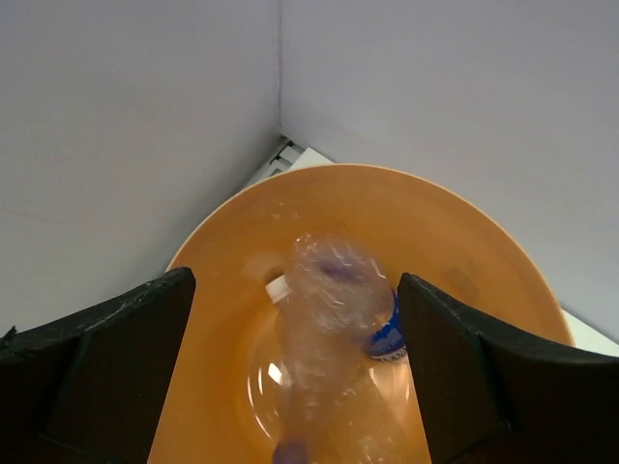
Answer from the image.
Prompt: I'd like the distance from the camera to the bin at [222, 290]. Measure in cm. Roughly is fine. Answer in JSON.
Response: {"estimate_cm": 29}

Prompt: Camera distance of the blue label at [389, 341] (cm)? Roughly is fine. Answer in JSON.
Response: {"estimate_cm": 33}

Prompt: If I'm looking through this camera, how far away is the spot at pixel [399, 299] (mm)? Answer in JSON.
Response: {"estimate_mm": 149}

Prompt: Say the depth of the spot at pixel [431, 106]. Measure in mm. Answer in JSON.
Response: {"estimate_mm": 355}

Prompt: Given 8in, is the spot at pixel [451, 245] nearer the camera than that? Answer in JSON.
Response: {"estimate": false}

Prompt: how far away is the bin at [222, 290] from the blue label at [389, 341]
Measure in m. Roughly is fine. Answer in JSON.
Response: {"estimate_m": 0.15}

